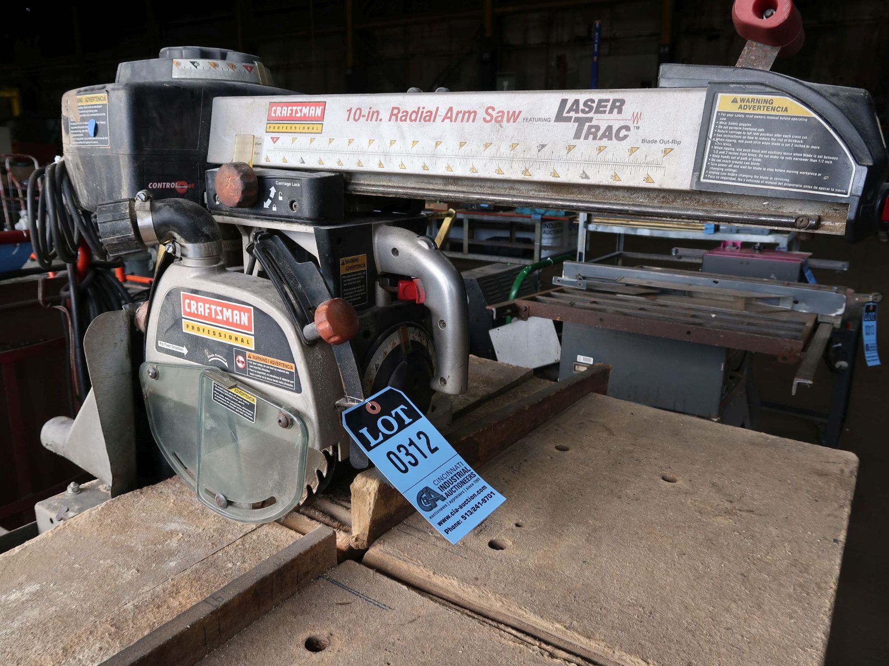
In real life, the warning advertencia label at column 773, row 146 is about 139 mm long.
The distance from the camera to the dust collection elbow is 975 mm.
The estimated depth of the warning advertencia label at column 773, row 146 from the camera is 772 mm.
